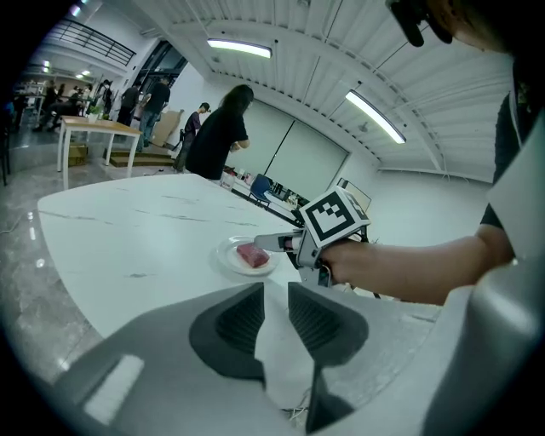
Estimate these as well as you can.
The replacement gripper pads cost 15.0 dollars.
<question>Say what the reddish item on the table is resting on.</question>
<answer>The reddish item is resting on a round, pale plate.</answer>
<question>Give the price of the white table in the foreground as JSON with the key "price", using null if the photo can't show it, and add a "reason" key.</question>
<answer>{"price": null, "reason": "The photo doesn't show what the table cost."}</answer>
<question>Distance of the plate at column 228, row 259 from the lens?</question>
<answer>approx. 0.26 m</answer>
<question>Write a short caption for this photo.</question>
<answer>Handheld grippers at a white table</answer>
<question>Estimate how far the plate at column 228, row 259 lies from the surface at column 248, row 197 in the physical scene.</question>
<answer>approx. 3.29 m</answer>
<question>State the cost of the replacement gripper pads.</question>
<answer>15.0 dollars</answer>
